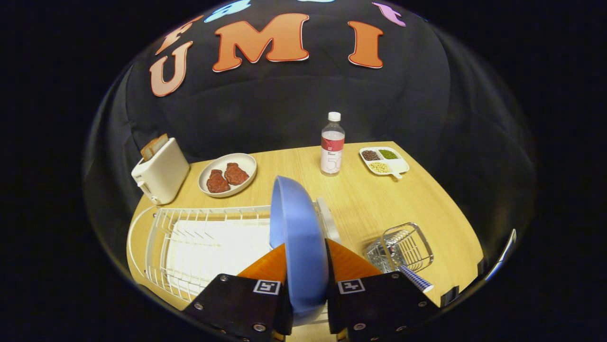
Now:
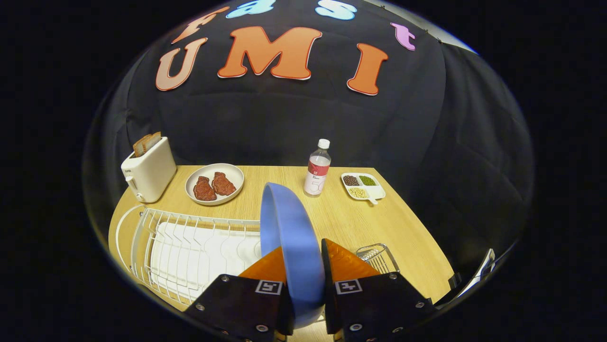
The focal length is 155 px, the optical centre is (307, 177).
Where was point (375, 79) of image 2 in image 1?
[376, 52]
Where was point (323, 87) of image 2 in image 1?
[325, 64]
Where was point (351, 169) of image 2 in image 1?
[369, 144]
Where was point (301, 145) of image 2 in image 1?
[313, 125]
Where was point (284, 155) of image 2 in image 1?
[297, 137]
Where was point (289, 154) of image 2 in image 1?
[302, 135]
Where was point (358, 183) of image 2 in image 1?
[379, 157]
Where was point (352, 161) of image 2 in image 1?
[369, 136]
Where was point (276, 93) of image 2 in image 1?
[276, 77]
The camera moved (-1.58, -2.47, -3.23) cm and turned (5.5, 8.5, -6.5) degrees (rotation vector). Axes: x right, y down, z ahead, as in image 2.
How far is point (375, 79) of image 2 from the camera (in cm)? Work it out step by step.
Same point in image 1: (376, 52)
Lens distortion: too large to triangulate
Depth by eye ≈ 46.8 cm
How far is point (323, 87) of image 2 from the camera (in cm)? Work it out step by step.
Same point in image 1: (325, 64)
Lens distortion: too large to triangulate
Depth by eye ≈ 47.9 cm
